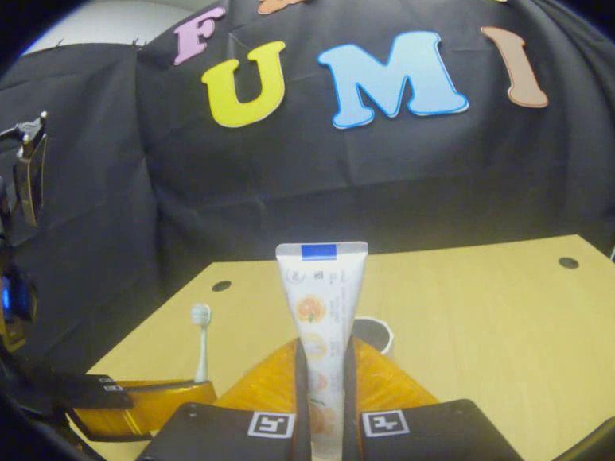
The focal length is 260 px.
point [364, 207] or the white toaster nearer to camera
white toaster not visible
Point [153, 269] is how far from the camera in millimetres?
815 mm
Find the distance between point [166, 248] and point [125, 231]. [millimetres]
183 mm
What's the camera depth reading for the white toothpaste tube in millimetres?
116 mm
